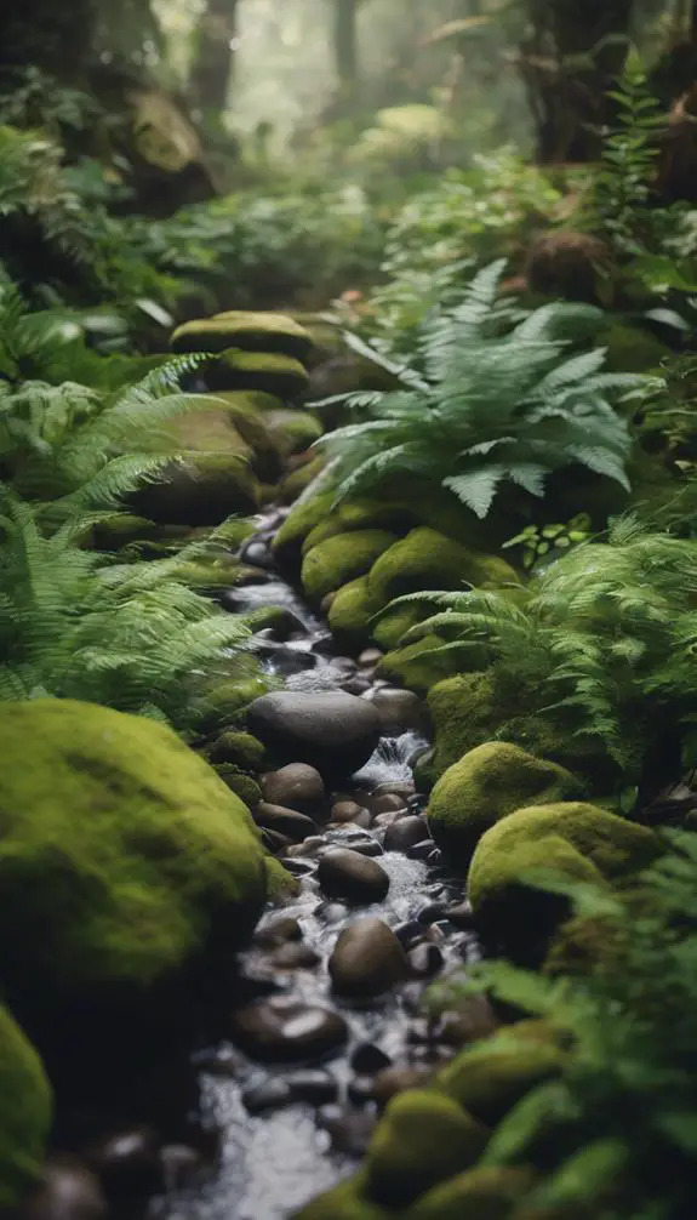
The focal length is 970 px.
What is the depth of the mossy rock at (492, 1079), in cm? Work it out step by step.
Opposite edges: (460, 1105), (553, 1027)
Real size ~ 31.1 cm
Size in pixels = sqrt((553 - 460)**2 + (1105 - 1027)**2) = 121 px
Depth = focal length * real size / size in pixels = 970 * 31.1 / 121 = 249.3 cm
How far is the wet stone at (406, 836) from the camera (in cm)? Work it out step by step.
Opposite edges: (383, 836), (429, 836)
Real size ~ 19.0 cm
Size in pixels = 429 - 383 = 46 px
Depth = focal length * real size / size in pixels = 970 * 19.0 / 46 = 400.7 cm
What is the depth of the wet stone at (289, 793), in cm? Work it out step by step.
Opposite edges: (261, 789), (325, 790)
Real size ~ 27.6 cm
Size in pixels = sqrt((325 - 261)**2 + (790 - 789)**2) = 64 px
Depth = focal length * real size / size in pixels = 970 * 27.6 / 64 = 418.3 cm
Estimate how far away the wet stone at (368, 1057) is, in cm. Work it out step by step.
Opposite edges: (357, 1046), (382, 1071)
Real size ~ 10.5 cm
Size in pixels = sqrt((382 - 357)**2 + (1071 - 1046)**2) = 35 px
Depth = focal length * real size / size in pixels = 970 * 10.5 / 35 = 291.0 cm
